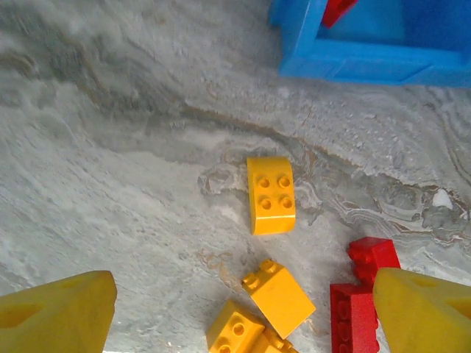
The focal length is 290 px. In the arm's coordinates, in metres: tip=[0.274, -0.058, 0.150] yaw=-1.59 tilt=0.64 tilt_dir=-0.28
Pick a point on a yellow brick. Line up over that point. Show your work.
Yellow brick: pixel (268, 173)
Where the gripper would land: (209, 250)
Offset right in the picture ≈ 0.043 m
Offset up in the picture ≈ 0.059 m
Picture right, in the arm's axes = (cos(yaw), sin(yaw)) = (cos(-1.59), sin(-1.59)) = (-0.019, -1.000)
Picture up, in the arm's axes = (-sin(yaw), cos(yaw)) = (1.000, -0.019)
Move = offset right · picture right + offset up · picture up = 0.043 · (-0.019, -1.000) + 0.059 · (1.000, -0.019) = (0.058, -0.044) m
Goal = tip + move = (0.274, -0.058) + (0.058, -0.044) = (0.332, -0.102) m
Distance to move = √(0.058² + (-0.044)²) = 0.073 m
Already lined up (within 0.02 m)? 0.073 ≥ 0.02, so no
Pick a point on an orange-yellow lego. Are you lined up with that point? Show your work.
Orange-yellow lego: pixel (236, 329)
Where the gripper would land: (209, 250)
Offset right in the picture ≈ 0.017 m
Offset up in the picture ≈ -0.050 m
Picture right, in the arm's axes = (cos(yaw), sin(yaw)) = (cos(-1.59), sin(-1.59)) = (-0.019, -1.000)
Picture up, in the arm's axes = (-sin(yaw), cos(yaw)) = (1.000, -0.019)
Move = offset right · picture right + offset up · picture up = 0.017 · (-0.019, -1.000) + (-0.050) · (1.000, -0.019) = (-0.050, -0.016) m
Goal = tip + move = (0.274, -0.058) + (-0.050, -0.016) = (0.224, -0.074) m
Distance to move = √((-0.050)² + (-0.016)²) = 0.052 m
Lined up (within 0.02 m)? 0.052 ≥ 0.02, so no
